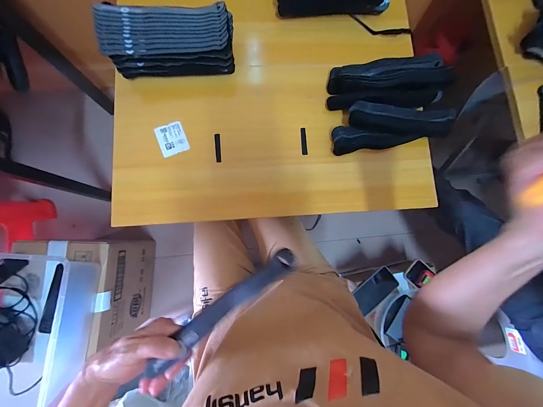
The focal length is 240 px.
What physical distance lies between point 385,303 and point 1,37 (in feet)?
4.14

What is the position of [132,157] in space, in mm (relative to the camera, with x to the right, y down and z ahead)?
(-244, -82, 413)

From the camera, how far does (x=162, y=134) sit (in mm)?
428

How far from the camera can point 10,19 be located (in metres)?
0.59

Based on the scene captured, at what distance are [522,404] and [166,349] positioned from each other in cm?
31.8

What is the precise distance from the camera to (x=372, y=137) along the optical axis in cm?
43.2

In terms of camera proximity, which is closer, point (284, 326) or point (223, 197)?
point (284, 326)

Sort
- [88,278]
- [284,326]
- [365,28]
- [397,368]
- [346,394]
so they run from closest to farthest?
[346,394]
[397,368]
[284,326]
[365,28]
[88,278]

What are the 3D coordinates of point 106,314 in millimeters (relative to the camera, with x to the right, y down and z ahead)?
(-418, 282, 595)

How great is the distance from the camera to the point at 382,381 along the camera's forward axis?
0.682 ft

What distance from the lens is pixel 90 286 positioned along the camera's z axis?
575 millimetres

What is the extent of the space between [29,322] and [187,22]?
73.9cm

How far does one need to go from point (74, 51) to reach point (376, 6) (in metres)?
0.83

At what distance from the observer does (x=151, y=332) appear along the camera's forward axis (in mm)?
259

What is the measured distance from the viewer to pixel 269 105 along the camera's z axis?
0.46m

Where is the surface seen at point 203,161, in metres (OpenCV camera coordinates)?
(-0.125, -0.077, 0.430)

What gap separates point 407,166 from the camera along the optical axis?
1.475ft

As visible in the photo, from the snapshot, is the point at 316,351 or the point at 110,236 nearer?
the point at 316,351

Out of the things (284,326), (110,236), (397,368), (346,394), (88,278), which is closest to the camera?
(346,394)

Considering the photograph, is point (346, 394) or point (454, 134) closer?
point (346, 394)

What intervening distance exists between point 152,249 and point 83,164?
1.725 feet

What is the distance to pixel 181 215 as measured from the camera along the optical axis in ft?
1.37

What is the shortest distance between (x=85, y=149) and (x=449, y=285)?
50.38 inches
